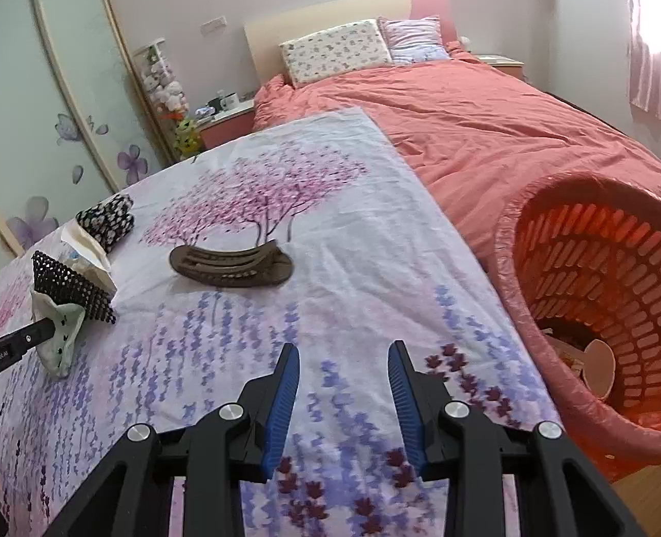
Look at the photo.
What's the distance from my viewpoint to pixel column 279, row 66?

172 centimetres

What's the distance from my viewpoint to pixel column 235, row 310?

20 centimetres

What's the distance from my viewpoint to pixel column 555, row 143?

71 centimetres

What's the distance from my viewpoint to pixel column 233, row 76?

178 centimetres

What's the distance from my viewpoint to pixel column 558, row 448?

5 centimetres

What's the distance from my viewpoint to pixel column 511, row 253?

19 centimetres

